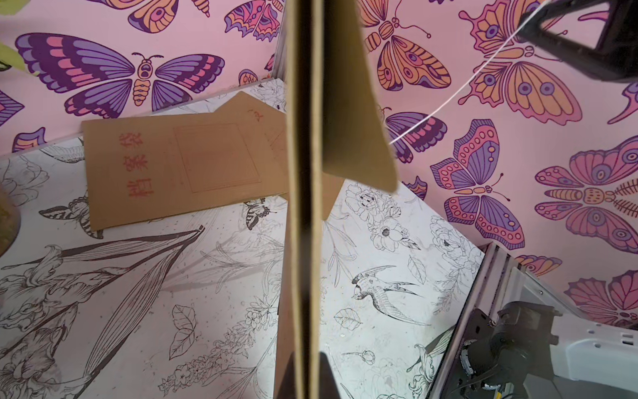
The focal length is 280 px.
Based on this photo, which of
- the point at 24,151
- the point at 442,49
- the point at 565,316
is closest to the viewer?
the point at 565,316

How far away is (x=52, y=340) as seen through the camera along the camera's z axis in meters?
0.32

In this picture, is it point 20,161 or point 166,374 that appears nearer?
point 166,374

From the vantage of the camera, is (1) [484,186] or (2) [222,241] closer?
(2) [222,241]

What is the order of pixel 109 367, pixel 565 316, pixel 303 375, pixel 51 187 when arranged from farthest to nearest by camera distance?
pixel 51 187
pixel 565 316
pixel 109 367
pixel 303 375

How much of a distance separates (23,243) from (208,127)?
0.35 m

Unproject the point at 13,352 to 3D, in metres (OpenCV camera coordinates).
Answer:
(-0.349, 0.164, 0.302)

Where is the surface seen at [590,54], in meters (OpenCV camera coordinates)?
(0.206, -0.103, 0.224)

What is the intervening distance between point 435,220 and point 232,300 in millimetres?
498

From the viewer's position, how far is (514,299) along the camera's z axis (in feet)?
1.96

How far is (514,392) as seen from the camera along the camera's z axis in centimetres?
46.9

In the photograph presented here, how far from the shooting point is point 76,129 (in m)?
0.51

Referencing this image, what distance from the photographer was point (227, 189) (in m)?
0.53

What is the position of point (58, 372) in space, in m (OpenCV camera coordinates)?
(-0.299, 0.186, 0.305)

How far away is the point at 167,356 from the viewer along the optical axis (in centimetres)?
34.9

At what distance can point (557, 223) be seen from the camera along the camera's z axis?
1.926ft

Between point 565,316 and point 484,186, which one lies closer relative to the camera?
point 565,316

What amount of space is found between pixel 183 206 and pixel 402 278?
16.66 inches

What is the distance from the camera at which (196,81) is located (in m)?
0.66

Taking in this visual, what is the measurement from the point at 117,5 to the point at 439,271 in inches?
28.98

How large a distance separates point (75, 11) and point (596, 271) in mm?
1024

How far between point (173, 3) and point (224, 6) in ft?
0.38

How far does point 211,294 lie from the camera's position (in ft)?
1.35
